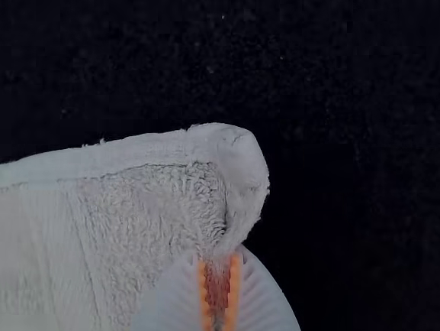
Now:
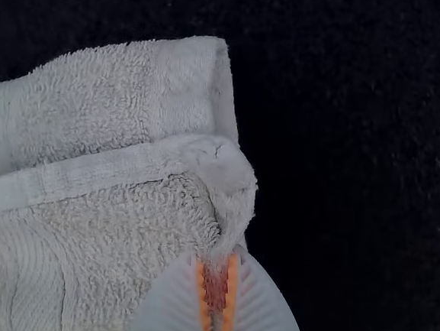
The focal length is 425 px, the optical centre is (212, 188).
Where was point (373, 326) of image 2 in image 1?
out of view
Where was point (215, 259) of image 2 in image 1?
moved
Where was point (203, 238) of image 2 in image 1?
moved
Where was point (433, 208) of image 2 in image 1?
out of view
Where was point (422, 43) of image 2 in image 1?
out of view
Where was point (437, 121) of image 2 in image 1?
out of view
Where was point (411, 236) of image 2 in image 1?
out of view
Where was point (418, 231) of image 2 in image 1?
out of view
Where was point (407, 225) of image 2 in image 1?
out of view
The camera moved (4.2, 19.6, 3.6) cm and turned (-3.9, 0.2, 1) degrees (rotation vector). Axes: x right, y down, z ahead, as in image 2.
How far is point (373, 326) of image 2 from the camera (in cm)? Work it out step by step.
Match in image 1: out of view, so can't triangulate
Depth by eye ≈ 14.7 cm
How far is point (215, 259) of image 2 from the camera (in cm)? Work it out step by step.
Match in image 1: it moved, so can't triangulate
Depth by eye ≈ 12.6 cm
